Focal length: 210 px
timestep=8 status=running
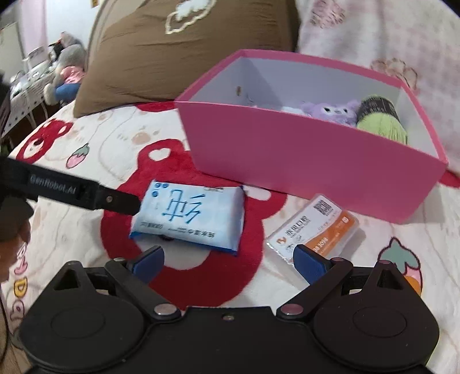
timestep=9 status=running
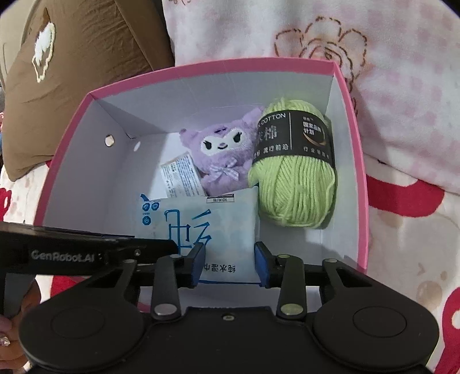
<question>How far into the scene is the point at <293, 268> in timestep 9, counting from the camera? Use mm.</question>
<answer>Approximately 84 mm.</answer>
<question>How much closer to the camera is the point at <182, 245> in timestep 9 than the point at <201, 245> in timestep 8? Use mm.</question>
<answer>76 mm.</answer>
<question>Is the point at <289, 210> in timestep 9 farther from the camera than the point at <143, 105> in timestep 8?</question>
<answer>No.</answer>
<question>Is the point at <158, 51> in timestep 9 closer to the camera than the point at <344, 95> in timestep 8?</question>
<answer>Yes.</answer>
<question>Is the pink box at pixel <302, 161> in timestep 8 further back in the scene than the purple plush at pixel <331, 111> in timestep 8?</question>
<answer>No.</answer>
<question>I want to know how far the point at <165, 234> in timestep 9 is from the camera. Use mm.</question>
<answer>Approximately 154 mm.</answer>
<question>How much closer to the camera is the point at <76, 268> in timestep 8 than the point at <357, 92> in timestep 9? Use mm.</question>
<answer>93 mm.</answer>
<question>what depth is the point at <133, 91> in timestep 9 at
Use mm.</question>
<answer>Approximately 204 mm.</answer>
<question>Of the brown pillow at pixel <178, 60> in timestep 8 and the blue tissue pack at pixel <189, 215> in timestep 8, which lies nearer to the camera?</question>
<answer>The blue tissue pack.</answer>
